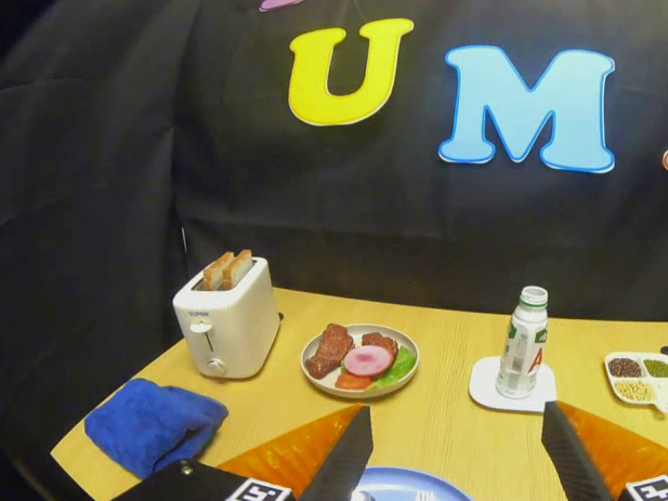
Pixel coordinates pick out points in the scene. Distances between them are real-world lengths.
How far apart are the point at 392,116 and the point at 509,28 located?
0.322 meters

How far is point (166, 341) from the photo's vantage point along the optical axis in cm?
112.2

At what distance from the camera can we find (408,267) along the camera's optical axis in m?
0.782

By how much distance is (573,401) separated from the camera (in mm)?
398

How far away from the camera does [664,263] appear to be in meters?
0.508

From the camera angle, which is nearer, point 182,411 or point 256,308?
point 182,411

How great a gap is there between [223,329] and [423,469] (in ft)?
1.179

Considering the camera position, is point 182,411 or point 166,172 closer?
point 182,411

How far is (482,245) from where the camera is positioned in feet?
2.259

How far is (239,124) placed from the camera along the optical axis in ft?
2.829

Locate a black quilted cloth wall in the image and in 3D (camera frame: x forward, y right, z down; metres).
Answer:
(454, 223), at (0.700, 0.245, -0.066)

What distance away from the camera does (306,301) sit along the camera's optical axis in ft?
2.901

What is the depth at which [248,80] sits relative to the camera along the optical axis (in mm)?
811

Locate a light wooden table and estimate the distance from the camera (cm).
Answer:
(508, 456), 33.1 cm

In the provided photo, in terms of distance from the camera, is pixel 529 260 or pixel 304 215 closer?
pixel 529 260

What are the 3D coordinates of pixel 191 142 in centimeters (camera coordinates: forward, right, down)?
(96.4, -45.6, -35.9)

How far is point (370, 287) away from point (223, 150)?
57.8 centimetres

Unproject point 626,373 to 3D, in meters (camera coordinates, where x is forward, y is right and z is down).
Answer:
(0.406, 0.467, 0.242)

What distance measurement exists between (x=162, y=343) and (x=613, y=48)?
60.78 inches
